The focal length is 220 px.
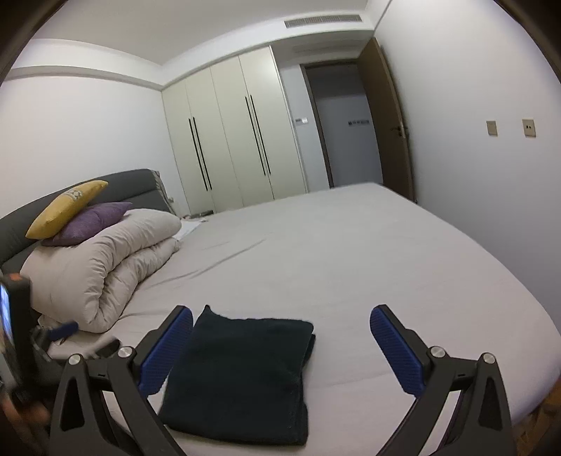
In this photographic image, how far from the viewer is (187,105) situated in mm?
2252

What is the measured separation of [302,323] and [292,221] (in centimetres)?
78.5

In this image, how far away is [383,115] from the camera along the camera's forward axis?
7.620 feet

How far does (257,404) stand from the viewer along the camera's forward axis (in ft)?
0.78

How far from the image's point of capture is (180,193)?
2.71 metres

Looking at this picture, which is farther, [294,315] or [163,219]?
[163,219]

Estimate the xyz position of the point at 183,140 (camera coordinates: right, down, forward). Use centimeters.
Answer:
(-132.1, -135.9, 246.9)

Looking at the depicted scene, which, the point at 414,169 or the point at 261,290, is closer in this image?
the point at 261,290

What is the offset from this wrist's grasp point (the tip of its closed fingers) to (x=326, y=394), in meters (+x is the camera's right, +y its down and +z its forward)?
(0.065, 0.184, 0.114)

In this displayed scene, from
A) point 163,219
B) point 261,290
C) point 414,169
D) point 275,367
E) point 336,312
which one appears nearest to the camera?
point 275,367

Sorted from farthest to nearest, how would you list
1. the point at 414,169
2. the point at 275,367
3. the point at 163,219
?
the point at 414,169 → the point at 163,219 → the point at 275,367

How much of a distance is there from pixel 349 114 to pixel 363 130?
0.36m

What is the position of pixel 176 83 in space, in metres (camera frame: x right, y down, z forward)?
(-1.443, -2.191, 2.112)

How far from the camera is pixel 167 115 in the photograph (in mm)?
2307

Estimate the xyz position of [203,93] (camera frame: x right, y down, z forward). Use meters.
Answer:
(-1.006, -1.920, 2.179)

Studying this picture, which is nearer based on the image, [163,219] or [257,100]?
[163,219]

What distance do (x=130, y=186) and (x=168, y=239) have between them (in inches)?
38.84

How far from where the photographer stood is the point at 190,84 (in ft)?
6.96

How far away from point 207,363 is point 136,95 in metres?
3.01

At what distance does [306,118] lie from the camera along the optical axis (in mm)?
2631

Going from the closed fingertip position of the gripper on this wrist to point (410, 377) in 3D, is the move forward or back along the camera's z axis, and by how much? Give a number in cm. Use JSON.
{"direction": "back", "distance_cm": 7.1}

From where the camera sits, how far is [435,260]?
18.04 inches

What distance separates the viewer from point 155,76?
1903 millimetres

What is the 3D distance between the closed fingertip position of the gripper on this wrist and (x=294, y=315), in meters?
0.34

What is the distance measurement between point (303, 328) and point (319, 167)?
9.275ft

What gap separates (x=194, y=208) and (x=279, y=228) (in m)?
2.21

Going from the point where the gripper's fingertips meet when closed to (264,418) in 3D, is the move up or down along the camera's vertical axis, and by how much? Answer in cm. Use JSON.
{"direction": "down", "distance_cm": 20.4}
